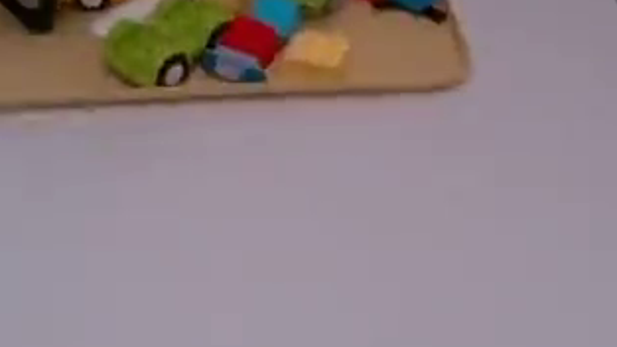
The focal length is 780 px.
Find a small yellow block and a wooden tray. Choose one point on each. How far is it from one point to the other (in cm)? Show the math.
Small yellow block: pixel (316, 50), depth ≈ 56.5 cm
Wooden tray: pixel (10, 69), depth ≈ 56.3 cm
Difference in the image plane ≈ 22.3 cm
Depth difference = 56.5 - 56.3 = 0.2 cm
Total distance = sqrt(difference in the image plane^2 + depth difference^2) = sqrt(22.3^2 + 0.2^2) = 22.3 cm
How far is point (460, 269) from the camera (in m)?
0.45
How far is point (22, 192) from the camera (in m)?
0.48
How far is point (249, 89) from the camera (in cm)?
54.9
